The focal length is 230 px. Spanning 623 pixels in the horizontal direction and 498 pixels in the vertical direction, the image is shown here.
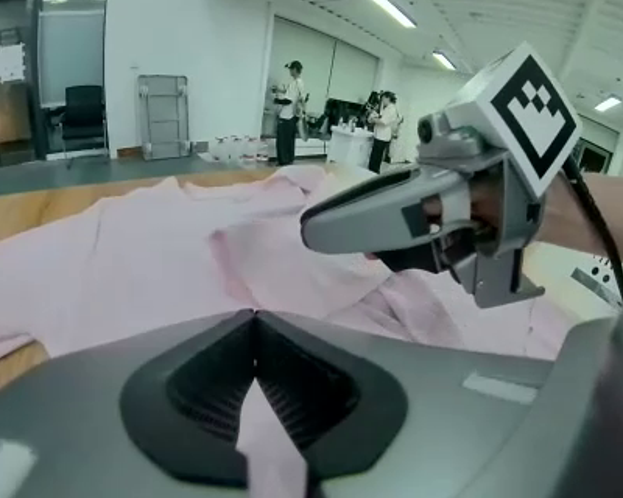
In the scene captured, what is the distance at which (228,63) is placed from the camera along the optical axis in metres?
2.492

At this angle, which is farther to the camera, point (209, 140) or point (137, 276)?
point (209, 140)

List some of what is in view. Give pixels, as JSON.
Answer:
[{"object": "pink fabric", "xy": [276, 459]}]

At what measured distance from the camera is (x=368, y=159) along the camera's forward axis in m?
4.566

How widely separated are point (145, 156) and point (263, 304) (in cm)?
310.5

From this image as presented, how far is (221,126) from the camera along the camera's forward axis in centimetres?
298.6

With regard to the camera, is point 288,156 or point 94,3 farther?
point 288,156

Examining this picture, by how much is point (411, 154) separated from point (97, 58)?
22.832 ft

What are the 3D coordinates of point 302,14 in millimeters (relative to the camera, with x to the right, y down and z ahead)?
(110, -3836, 2779)

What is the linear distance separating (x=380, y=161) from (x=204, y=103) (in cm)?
347.8

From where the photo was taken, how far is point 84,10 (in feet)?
3.252

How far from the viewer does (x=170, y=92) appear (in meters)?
2.156

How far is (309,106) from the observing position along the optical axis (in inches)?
162.25

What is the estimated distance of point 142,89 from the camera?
1.887 m

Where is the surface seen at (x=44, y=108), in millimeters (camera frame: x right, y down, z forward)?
(-3187, -1590, 1329)

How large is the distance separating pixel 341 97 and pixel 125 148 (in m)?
4.389

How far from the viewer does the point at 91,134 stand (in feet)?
5.620

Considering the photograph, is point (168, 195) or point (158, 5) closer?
point (168, 195)
